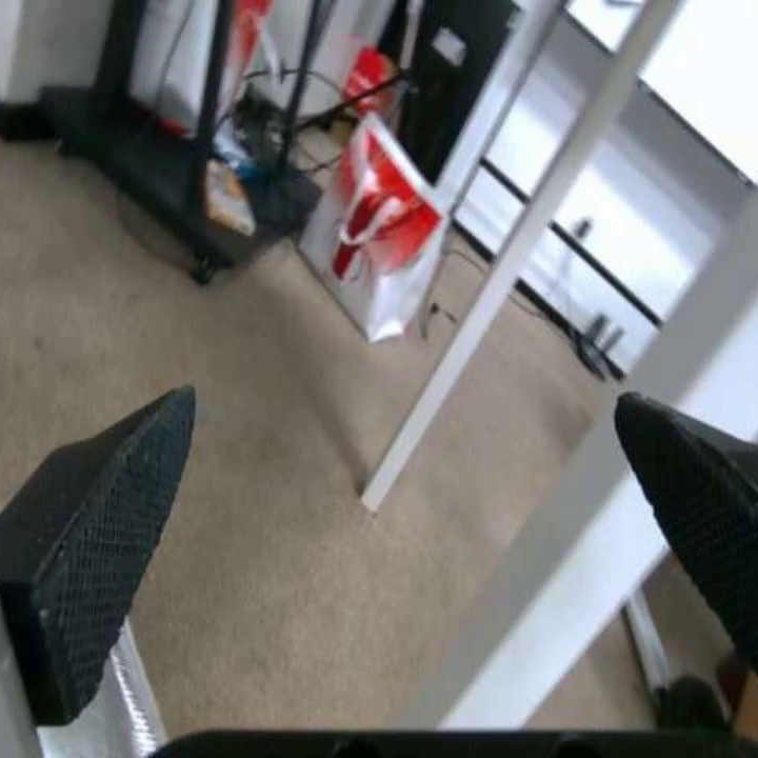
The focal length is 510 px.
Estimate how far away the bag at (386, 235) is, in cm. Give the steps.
Physical span ≈ 31.9 cm
Edges: (320, 201), (438, 261)
Span in the image = √((438 - 320)² + (261 - 201)²) = 132 px
Depth = focal length · physical span / span in the image = 510 · 31.9 / 132 = 123.2 cm
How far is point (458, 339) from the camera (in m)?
0.725
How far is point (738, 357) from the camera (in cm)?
15.1
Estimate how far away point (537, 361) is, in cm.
209.0
